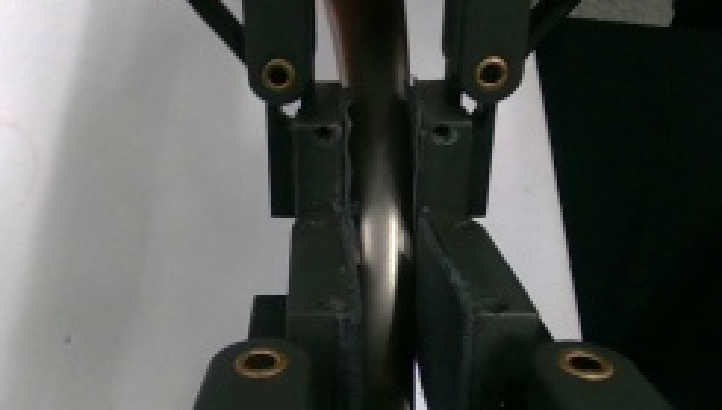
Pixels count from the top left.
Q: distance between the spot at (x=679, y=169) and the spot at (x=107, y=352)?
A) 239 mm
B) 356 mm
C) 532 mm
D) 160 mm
A
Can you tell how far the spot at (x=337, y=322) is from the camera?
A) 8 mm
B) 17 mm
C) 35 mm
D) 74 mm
D
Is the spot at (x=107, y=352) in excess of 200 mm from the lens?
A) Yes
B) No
B
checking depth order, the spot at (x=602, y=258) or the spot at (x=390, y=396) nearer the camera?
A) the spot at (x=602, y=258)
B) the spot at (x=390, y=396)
B
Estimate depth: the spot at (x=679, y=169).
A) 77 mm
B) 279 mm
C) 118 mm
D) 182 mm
B
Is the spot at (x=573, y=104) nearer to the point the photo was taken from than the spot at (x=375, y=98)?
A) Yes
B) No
B
